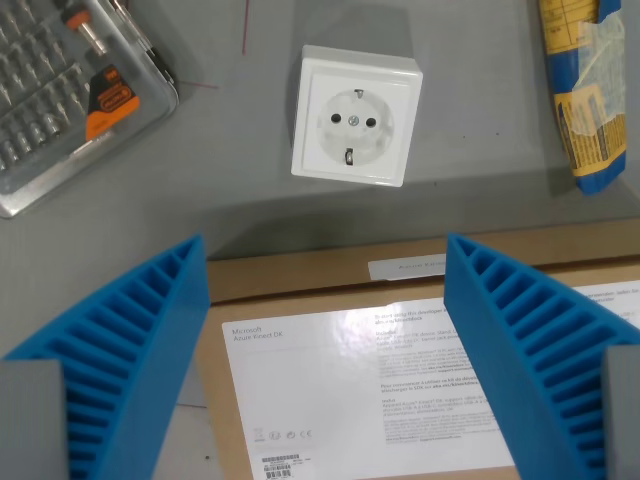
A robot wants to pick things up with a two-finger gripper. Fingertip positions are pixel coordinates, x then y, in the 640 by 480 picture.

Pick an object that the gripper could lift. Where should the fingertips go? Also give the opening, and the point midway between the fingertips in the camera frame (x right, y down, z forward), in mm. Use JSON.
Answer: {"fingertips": [[277, 105], [426, 122]], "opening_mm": 83, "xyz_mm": [16, -74, 336]}

